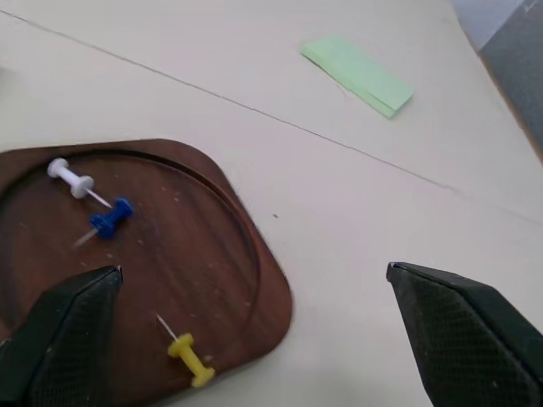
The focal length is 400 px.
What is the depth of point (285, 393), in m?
0.127
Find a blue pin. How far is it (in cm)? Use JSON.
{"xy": [112, 218], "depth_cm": 14.0}
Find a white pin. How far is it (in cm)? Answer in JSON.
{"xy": [71, 179], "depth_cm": 14.0}
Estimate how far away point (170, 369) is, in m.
0.117
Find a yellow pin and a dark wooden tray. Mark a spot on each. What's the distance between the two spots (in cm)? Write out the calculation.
Yellow pin: at (189, 360), depth ≈ 11.5 cm
Dark wooden tray: at (199, 242), depth ≈ 15.0 cm
Difference in the image plane ≈ 3.4 cm
Depth difference = 15.0 - 11.5 = 3.5 cm
Distance = sqrt(difference in the image plane^2 + depth difference^2) = sqrt(3.4^2 + 3.5^2) = 4.9 cm
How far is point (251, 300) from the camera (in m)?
0.140
